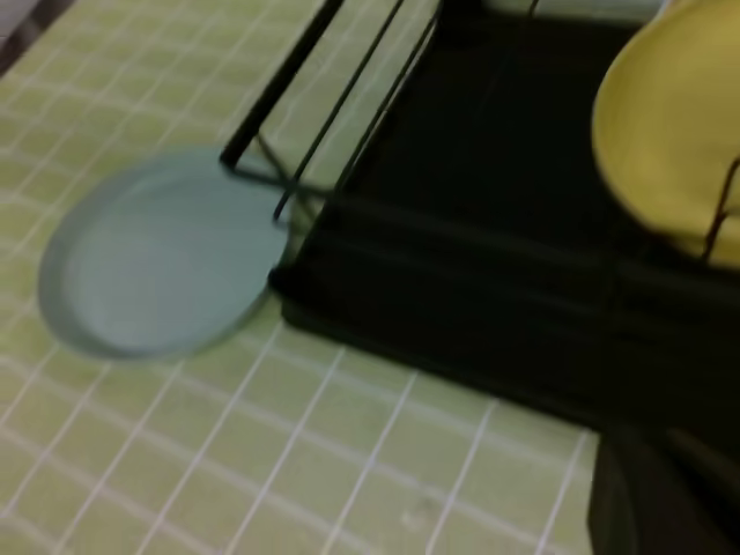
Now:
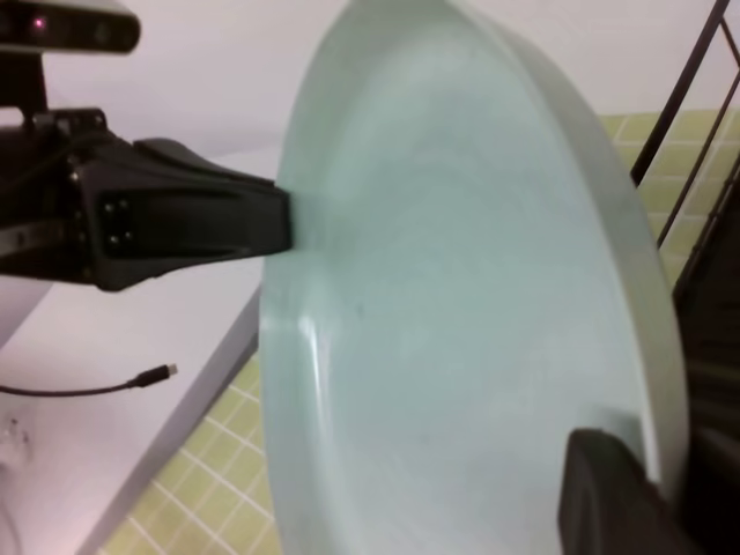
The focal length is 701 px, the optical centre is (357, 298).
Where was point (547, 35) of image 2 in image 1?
out of view
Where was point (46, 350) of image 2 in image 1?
out of view
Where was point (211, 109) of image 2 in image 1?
out of view
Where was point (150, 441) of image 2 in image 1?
out of view
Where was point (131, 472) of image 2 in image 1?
out of view
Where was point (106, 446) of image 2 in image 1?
out of view
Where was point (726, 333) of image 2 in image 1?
[405, 188]
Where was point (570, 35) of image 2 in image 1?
out of view
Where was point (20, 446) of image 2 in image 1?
out of view
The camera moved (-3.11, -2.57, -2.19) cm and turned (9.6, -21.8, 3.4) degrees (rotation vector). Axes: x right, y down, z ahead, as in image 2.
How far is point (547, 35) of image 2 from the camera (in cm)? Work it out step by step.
Same point in image 1: out of view, so can't triangulate
Estimated depth ≈ 59.4 cm
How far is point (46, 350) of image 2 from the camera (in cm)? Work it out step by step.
Same point in image 1: out of view, so can't triangulate
Estimated depth ≈ 99.6 cm
